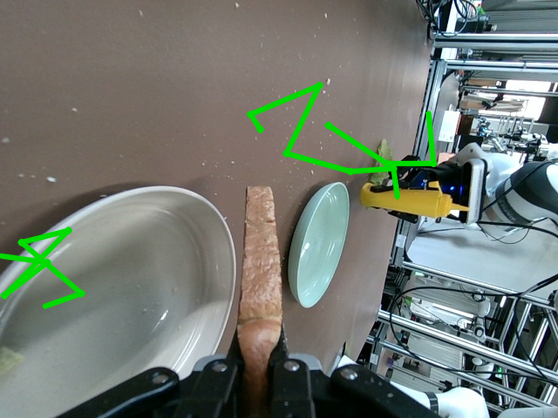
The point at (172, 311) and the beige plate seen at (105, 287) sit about 7 cm from each other.
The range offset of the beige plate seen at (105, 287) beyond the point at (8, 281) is 6 cm.
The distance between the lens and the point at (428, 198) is 59 cm.
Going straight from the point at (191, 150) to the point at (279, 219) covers 18 cm.
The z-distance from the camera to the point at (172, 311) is 27 cm.
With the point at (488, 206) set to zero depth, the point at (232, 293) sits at -23 cm.
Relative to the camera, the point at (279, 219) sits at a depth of 42 cm.
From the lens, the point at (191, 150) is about 26 cm away.
